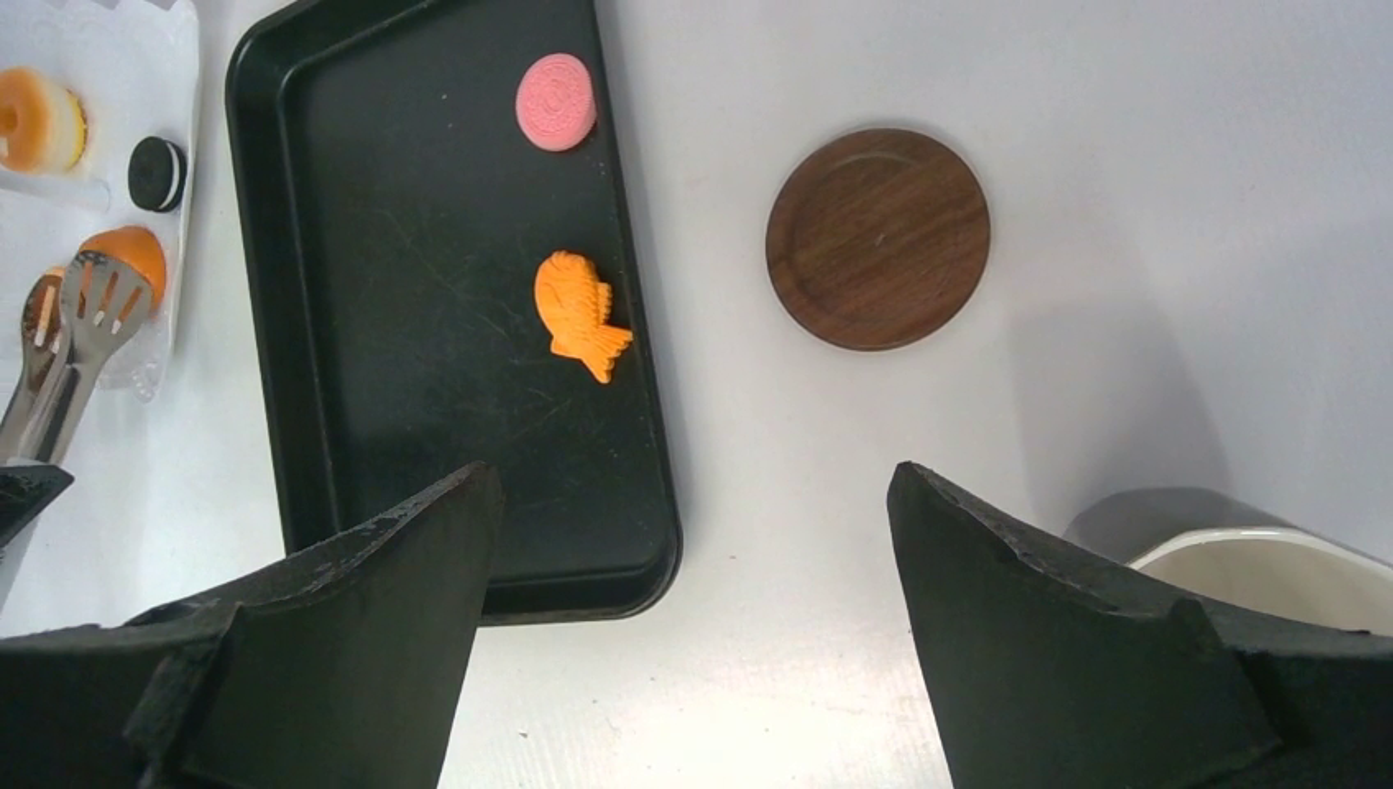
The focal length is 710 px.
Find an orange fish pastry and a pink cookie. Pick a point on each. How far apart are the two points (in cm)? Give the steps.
Orange fish pastry: at (583, 314), depth ≈ 32.4 cm
Pink cookie: at (556, 101), depth ≈ 33.5 cm
Gap across the image ≈ 10.4 cm
Depth gap = 33.5 − 32.4 = 1.1 cm
Distance = √(gap across the image² + depth gap²) = √(10.4² + 1.1²) = 10.5 cm
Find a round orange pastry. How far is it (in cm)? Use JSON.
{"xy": [127, 258], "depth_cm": 43.5}
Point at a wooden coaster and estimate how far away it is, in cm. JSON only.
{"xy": [878, 239], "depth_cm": 28.3}
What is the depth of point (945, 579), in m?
0.12
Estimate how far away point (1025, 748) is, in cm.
8.8
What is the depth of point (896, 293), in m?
0.28
